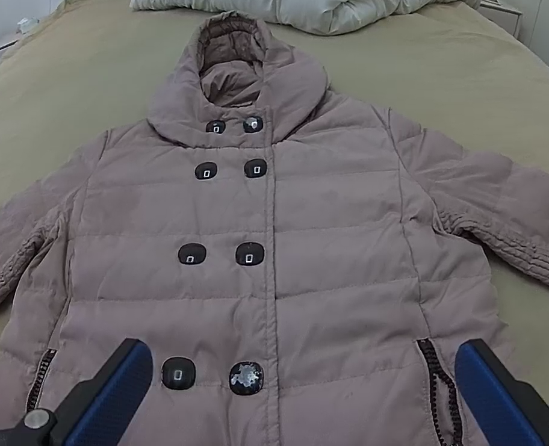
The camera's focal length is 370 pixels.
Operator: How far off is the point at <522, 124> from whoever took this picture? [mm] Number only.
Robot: 433
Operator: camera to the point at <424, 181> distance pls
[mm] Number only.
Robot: 342
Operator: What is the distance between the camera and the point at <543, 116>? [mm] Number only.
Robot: 455
